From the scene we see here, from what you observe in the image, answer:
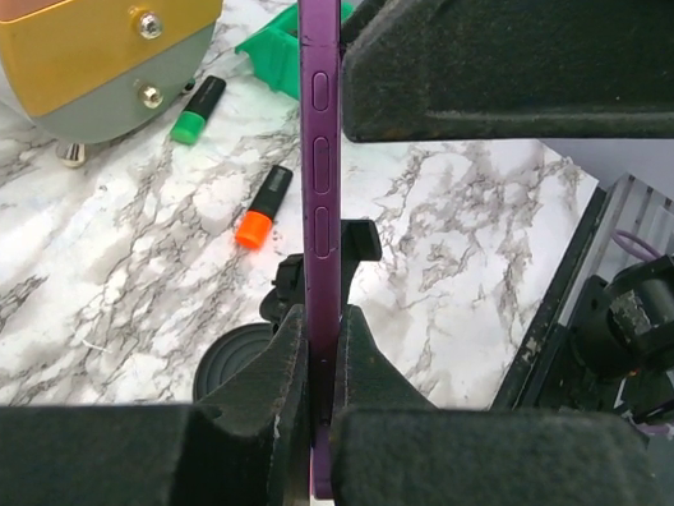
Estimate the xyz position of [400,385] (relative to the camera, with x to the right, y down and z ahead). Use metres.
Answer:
(0.011, 0.023, 0.087)

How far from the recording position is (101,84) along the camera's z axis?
42.7 cm

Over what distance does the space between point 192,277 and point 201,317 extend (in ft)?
0.132

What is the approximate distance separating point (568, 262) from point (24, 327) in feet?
1.826

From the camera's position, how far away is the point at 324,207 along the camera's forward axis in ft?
0.340

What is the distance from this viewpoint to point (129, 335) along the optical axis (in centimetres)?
41.7

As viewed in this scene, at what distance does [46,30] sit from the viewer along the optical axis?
0.353 m

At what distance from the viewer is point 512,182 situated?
24.95 inches

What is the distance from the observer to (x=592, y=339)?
479 mm

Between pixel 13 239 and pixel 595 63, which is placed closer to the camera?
pixel 595 63

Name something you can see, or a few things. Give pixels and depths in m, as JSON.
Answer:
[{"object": "green marker", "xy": [194, 109], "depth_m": 0.544}]

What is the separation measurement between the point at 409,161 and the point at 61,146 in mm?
370

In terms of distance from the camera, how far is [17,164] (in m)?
0.476

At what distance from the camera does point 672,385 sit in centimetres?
52.3

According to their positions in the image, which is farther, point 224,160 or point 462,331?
point 224,160

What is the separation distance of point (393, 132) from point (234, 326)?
15.35 inches

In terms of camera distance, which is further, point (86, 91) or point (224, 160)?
point (224, 160)

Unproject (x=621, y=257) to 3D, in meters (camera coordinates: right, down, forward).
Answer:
(0.354, 0.006, 0.609)
